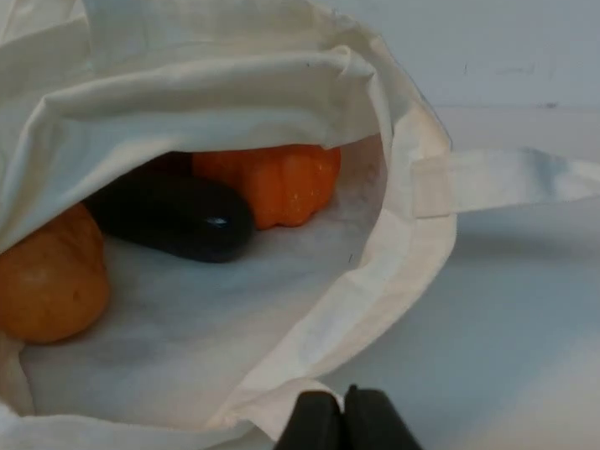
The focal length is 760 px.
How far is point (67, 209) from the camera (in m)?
0.350
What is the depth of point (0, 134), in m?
0.300
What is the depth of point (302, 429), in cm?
10.2
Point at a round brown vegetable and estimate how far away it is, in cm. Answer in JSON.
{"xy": [45, 279], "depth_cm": 32.3}
